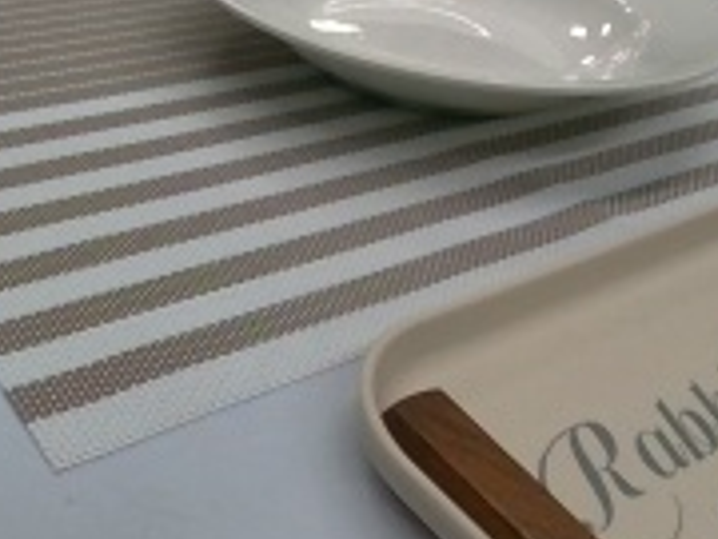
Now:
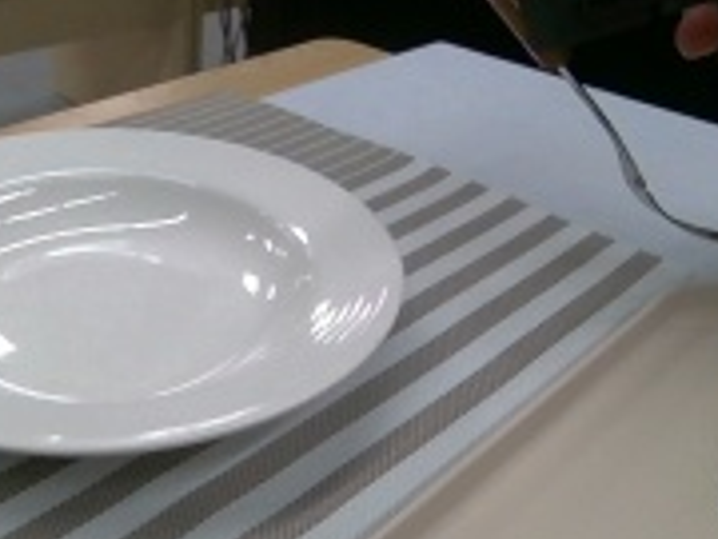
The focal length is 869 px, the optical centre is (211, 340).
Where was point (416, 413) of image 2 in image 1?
out of view
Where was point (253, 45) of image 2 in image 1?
out of view
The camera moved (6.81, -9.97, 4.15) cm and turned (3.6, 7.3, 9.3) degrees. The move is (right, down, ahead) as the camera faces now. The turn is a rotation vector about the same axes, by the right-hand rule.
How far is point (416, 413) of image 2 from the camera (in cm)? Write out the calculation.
In image 1: out of view, so can't triangulate
Depth by eye ≈ 30.0 cm
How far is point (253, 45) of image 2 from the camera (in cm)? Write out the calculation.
In image 1: out of view, so can't triangulate
Depth by eye ≈ 173.7 cm
